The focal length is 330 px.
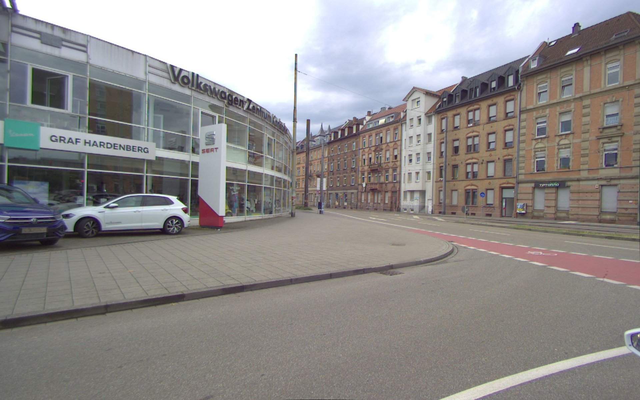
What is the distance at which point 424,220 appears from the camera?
25.1 m

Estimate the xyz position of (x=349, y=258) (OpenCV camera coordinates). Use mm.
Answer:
(688, 1366, 8349)

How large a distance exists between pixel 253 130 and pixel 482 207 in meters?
30.4

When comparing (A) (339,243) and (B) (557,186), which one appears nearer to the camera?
(A) (339,243)

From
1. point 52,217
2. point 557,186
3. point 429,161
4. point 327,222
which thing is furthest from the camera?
point 429,161

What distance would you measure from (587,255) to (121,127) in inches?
792

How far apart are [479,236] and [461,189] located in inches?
1199

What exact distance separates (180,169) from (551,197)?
115 ft

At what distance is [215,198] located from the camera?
1490cm

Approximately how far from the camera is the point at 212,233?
1201cm

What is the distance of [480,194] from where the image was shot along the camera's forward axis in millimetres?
40938

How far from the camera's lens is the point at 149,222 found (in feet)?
37.9

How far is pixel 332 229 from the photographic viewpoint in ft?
50.7

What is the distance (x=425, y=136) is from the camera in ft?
163

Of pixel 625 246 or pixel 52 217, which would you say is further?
pixel 625 246

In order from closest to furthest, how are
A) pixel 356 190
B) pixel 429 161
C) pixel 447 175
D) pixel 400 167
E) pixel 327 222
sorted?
pixel 327 222 → pixel 447 175 → pixel 429 161 → pixel 400 167 → pixel 356 190

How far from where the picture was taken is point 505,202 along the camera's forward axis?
39.8 metres

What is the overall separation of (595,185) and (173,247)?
36.3 metres

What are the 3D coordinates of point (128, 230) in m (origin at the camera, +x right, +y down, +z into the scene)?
(-7.17, 0.99, 12.10)

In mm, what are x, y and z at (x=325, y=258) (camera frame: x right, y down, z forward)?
(67, 1349, 8248)

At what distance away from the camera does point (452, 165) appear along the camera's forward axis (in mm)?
45456

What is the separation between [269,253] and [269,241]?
2.19m
